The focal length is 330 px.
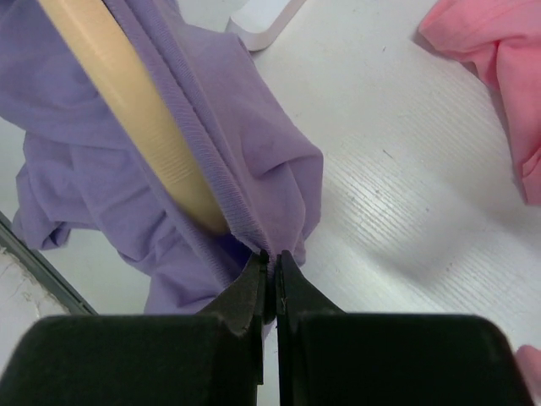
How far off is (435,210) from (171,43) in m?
0.22

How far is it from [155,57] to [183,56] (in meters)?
0.01

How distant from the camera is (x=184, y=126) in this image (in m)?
0.12

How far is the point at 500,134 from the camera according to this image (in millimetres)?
243

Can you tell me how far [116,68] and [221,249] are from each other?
7.8cm

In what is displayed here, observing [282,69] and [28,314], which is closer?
[282,69]

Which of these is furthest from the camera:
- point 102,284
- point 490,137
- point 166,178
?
point 102,284

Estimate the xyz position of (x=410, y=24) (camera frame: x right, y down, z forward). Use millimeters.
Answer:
(105, -139, 253)

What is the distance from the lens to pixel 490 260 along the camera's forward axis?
24.5 centimetres

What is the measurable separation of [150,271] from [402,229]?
20.4cm

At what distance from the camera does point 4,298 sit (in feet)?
1.01

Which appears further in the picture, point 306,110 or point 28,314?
point 28,314

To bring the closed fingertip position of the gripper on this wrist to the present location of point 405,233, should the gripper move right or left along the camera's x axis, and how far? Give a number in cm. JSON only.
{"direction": "right", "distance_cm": 10.2}

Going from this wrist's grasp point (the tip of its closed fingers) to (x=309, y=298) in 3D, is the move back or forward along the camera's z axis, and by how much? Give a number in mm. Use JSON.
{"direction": "back", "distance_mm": 58}

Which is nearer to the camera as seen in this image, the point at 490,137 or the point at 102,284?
the point at 490,137

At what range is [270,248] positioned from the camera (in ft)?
0.43

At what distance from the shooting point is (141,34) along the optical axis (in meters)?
0.12

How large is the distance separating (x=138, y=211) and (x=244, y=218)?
0.15 meters

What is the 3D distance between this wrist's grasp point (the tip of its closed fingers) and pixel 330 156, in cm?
13.9

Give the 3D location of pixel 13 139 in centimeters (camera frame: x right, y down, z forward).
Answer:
(-24.8, -6.3, 31.3)

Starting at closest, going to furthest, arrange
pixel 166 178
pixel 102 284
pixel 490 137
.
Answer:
pixel 166 178 < pixel 490 137 < pixel 102 284

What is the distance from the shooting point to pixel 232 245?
0.463ft

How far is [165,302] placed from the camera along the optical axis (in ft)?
0.81

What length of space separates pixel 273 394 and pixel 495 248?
209 mm

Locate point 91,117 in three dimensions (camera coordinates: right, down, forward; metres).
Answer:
(-0.131, -0.063, 0.236)

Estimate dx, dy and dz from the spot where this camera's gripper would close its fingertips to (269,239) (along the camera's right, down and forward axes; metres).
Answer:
(0.000, -0.009, -0.010)

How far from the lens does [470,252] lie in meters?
0.25
